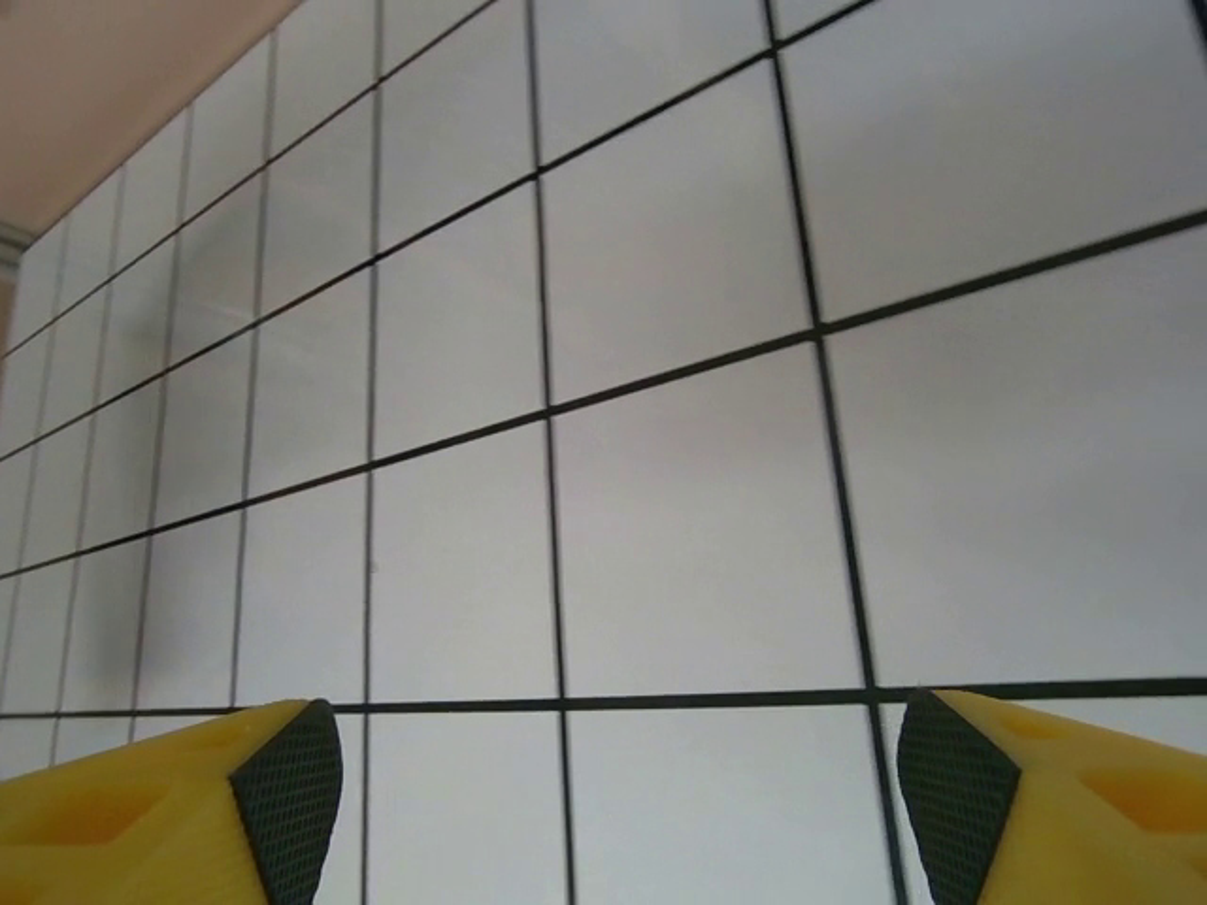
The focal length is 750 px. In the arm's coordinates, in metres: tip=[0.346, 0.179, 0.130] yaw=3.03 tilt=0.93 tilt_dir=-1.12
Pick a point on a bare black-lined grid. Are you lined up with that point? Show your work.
Bare black-lined grid: pixel (870, 696)
Where the gripper would land if lowered vertically: (892, 701)
Gap right in the picture ≈ -0.006 m
Gap up in the picture ≈ 0.001 m
Picture right, in the arm's axes = (cos(yaw), sin(yaw)) = (cos(3.03), sin(3.03)) = (-0.994, 0.111)
Picture up, in the arm's axes = (-sin(yaw), cos(yaw)) = (-0.111, -0.994)
Move = gap right * picture right + gap up * picture up = -0.006 * (-0.994, 0.111) + 0.001 * (-0.111, -0.994) = (0.006, -0.002) m
New position = tip + move = (0.346, 0.179) + (0.006, -0.002) = (0.352, 0.177) m
Length of the move = sqrt(0.006^2 + (-0.002)^2) = 0.006 m
Lined up (within 0.02 m)? 0.006 < 0.02, so yes
